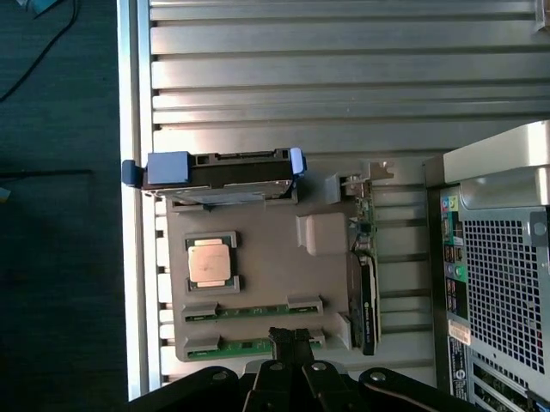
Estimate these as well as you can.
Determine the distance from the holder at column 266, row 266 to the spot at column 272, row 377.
It's about 27.2 centimeters.
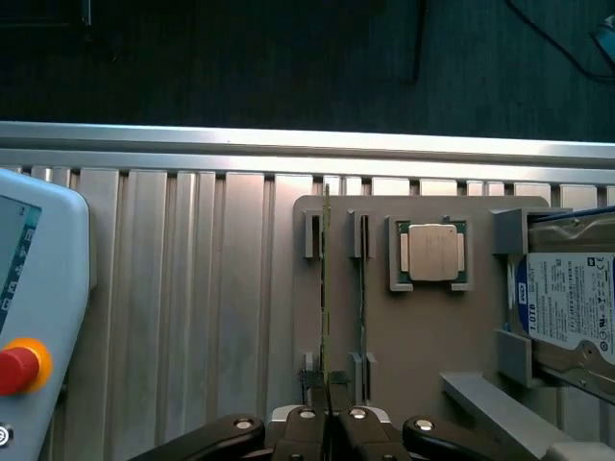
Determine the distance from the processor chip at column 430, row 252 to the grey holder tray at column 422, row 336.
It's about 6.8 centimeters.
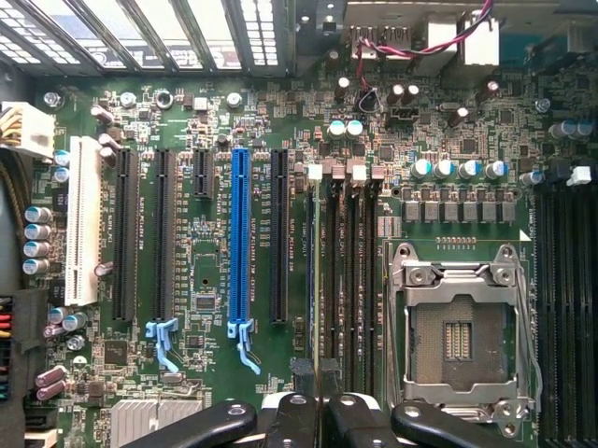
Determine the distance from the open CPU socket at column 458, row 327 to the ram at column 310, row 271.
It's about 8.5 centimeters.
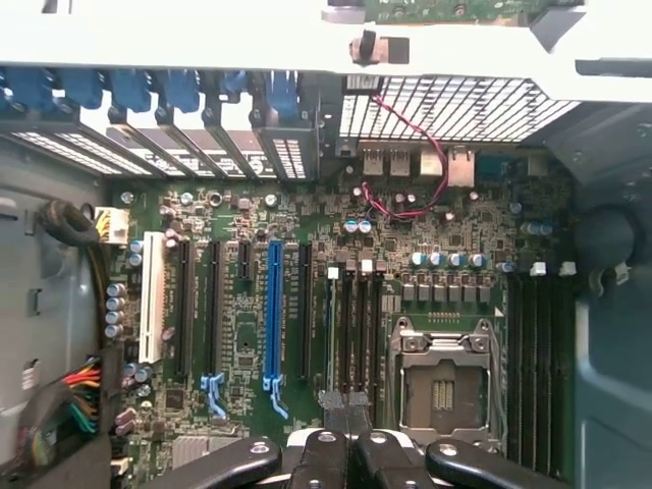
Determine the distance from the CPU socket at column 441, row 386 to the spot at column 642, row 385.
It's about 11.2 centimeters.
